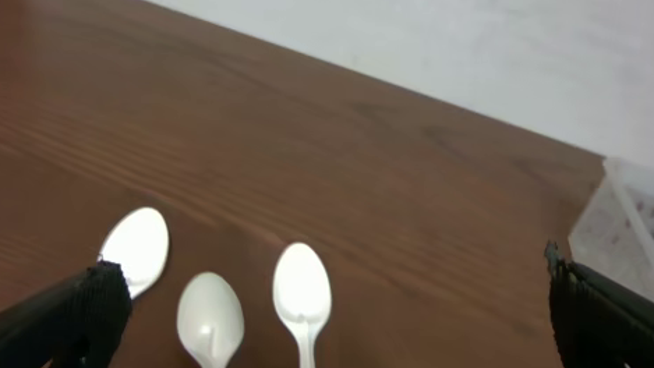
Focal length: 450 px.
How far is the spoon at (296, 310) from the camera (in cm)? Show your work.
Real span ≈ 3.3 cm
Edge pixels: (276, 310), (329, 310)
Apparent span = 329 - 276 = 53 px
Distance = focal length × real span / apparent span = 450 × 3.3 / 53 = 28.0 cm
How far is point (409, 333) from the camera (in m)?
0.294
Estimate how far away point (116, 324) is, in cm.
9.2
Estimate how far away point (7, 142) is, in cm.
33.2
